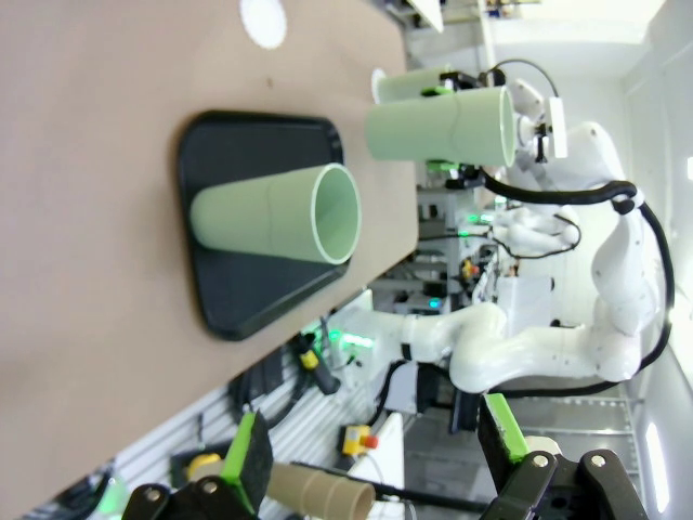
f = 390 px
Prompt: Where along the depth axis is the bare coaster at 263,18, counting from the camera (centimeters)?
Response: Estimated at 45.2 centimeters.

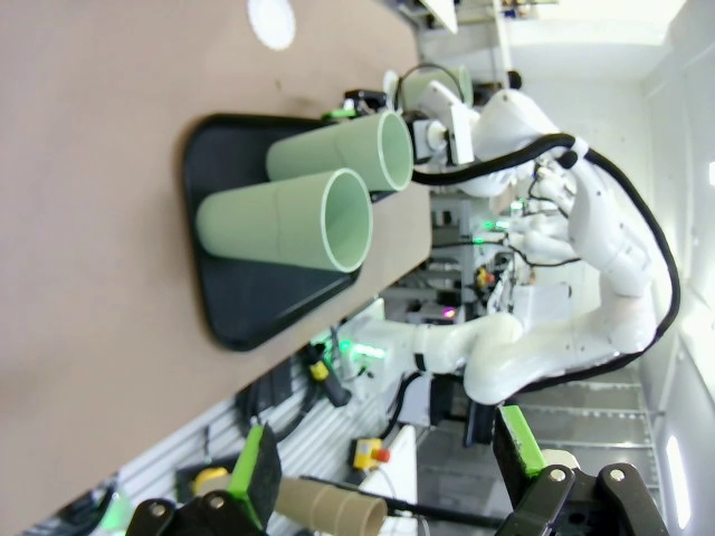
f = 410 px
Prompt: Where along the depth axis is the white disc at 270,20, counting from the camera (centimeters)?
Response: Estimated at 45.0 centimeters.

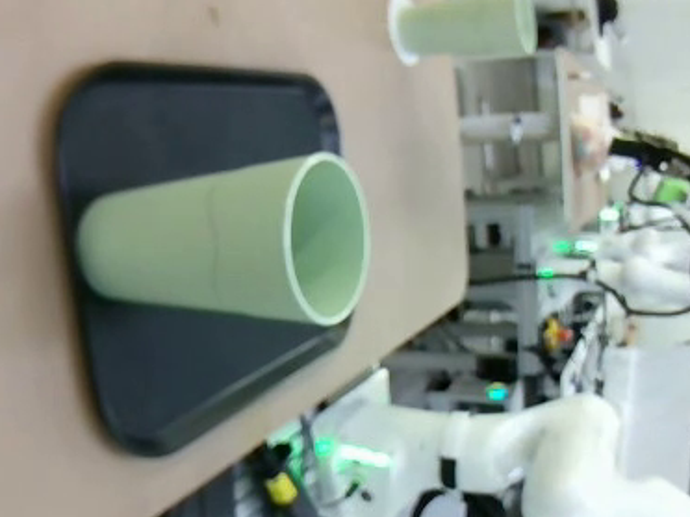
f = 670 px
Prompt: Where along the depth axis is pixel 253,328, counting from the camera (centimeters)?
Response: Estimated at 54.8 centimeters.

